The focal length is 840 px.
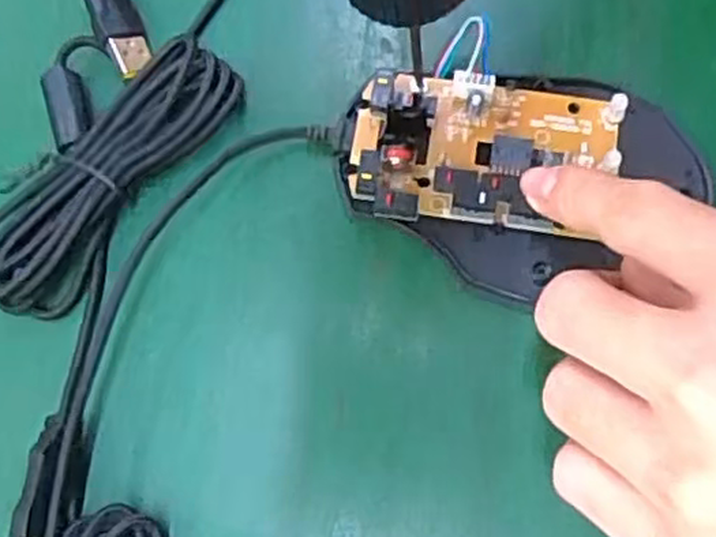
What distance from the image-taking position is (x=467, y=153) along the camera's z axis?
0.255 m

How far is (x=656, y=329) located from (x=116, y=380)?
0.156 m

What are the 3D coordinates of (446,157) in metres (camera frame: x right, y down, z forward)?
(0.027, -0.034, 0.255)

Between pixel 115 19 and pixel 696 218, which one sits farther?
pixel 115 19

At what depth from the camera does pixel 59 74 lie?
26.5 cm

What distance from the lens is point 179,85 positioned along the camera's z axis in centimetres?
25.9

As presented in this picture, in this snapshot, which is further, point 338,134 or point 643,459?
point 338,134

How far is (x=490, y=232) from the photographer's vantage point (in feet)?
0.826

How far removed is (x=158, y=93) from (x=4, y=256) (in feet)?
0.220

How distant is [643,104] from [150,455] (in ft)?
0.609

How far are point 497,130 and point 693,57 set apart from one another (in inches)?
2.81

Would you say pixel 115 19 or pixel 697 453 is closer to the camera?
pixel 697 453

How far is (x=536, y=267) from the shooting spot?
9.84 inches

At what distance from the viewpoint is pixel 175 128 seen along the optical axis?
10.16 inches

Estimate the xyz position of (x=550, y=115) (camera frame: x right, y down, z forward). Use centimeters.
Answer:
(5.9, -4.7, 25.7)

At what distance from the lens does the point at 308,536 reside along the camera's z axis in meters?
0.235

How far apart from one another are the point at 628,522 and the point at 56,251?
17.2cm

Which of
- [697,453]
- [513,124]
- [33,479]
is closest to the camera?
[697,453]

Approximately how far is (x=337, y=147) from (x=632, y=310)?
0.371 ft

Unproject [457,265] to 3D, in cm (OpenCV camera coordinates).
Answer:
(3.0, -0.1, 25.3)

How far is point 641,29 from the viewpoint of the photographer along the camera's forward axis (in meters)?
0.270

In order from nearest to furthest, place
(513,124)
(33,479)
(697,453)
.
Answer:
(697,453)
(33,479)
(513,124)

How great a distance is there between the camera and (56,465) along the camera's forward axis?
9.19 inches
